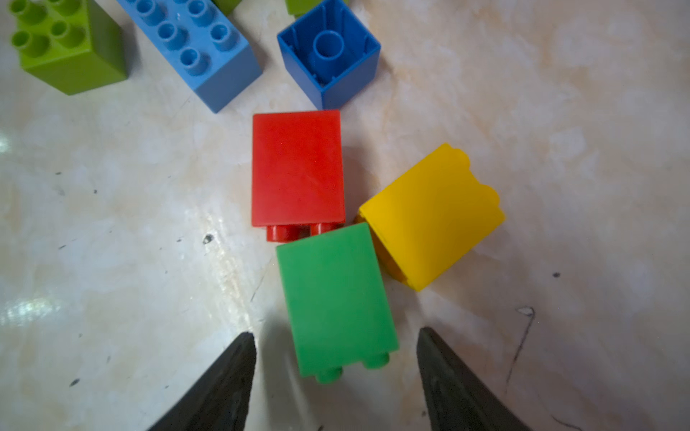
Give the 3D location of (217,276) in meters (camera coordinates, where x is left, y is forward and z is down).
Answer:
(0.054, 0.110, 0.029)

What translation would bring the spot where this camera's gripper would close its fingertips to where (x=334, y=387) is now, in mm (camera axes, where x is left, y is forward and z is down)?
(1, 7, 20)

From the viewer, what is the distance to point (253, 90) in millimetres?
123

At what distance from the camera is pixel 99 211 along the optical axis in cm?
11.5

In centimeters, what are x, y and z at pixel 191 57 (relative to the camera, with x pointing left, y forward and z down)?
(6.3, 10.4, -6.0)

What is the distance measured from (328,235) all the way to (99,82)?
0.141 m

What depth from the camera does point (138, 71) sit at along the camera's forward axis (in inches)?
4.95

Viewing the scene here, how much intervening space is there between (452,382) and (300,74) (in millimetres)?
117

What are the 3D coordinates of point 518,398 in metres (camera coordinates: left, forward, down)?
(-0.076, 0.101, 0.074)

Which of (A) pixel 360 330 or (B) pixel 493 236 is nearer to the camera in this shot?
(A) pixel 360 330

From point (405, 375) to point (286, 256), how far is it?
0.073m

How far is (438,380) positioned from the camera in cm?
7.9

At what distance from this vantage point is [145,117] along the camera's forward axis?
0.400ft

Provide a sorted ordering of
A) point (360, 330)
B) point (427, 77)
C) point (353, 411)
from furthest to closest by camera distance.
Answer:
point (427, 77) → point (353, 411) → point (360, 330)

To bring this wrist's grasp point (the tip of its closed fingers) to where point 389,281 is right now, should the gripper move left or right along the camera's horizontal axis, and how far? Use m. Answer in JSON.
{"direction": "right", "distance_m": 0.023}

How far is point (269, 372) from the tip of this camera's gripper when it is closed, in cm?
3.4

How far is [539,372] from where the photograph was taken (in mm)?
102

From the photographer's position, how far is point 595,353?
0.103 metres

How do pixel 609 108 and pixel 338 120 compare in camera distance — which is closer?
pixel 338 120

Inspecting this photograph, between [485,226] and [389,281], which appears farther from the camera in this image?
[389,281]

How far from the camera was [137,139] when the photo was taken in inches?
4.73

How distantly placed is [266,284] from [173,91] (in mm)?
103

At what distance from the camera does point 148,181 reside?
0.117m

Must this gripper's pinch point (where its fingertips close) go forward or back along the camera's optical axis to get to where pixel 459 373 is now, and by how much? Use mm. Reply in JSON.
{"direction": "back", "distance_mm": 26}

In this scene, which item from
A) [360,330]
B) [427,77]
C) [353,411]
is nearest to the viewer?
[360,330]

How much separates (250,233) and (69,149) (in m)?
0.101

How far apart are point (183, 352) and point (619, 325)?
0.621 ft
